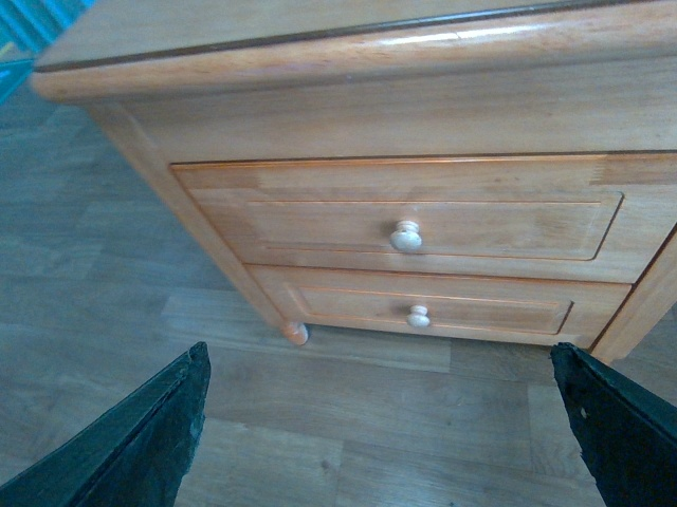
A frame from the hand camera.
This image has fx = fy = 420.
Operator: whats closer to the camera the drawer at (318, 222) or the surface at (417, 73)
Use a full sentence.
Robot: Depth-wise, of the drawer at (318, 222) and the surface at (417, 73), the nearer is the surface at (417, 73).
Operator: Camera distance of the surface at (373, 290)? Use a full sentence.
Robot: The distance from the camera to the surface at (373, 290) is 0.452 m.
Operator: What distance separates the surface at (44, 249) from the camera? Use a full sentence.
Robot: Relative to the camera, the surface at (44, 249) sits at a depth of 0.974 m.
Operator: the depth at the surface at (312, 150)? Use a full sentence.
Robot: Judging by eye, the surface at (312, 150) is 0.294 m from the camera.
